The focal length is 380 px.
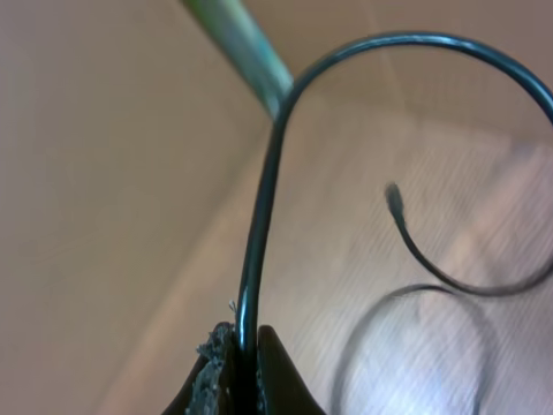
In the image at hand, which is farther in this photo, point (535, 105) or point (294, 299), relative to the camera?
point (294, 299)

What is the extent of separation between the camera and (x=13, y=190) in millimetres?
432

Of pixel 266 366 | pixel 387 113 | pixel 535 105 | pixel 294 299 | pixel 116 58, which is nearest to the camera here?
pixel 266 366

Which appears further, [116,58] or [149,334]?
[149,334]

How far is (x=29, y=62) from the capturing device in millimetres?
398

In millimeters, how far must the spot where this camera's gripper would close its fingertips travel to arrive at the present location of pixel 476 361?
405

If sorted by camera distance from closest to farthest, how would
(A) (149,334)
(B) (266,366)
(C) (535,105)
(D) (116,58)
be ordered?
(B) (266,366), (C) (535,105), (D) (116,58), (A) (149,334)

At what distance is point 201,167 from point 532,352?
1.629ft

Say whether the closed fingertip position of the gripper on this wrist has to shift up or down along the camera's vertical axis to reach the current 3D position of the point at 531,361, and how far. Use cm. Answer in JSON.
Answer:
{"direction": "down", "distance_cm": 12.0}

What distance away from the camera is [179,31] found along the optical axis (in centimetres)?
51.2

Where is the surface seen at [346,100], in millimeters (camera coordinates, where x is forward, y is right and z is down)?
(622, 113, -175)

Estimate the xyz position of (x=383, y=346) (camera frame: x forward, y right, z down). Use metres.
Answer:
(0.457, 0.127, 0.167)

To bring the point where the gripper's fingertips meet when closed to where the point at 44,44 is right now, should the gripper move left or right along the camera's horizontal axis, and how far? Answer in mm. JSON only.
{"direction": "left", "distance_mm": 257}

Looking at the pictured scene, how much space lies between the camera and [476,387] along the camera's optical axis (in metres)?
0.401

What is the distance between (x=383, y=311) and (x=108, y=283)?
0.409m

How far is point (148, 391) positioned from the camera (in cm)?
58.8

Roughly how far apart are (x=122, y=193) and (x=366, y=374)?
40.9 centimetres

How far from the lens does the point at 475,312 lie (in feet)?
1.401

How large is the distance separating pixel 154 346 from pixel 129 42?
471 mm

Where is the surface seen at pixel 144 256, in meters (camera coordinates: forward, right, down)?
(0.603, -0.218, 0.081)

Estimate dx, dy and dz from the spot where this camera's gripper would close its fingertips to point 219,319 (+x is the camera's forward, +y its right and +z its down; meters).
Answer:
(0.481, -0.083, 0.140)

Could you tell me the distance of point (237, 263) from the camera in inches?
23.65

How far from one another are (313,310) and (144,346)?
31.3cm

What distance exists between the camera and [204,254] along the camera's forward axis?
64.1 cm

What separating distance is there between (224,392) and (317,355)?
1.519 ft

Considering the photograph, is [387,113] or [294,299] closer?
[294,299]

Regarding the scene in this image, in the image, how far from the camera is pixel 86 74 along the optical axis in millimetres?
446
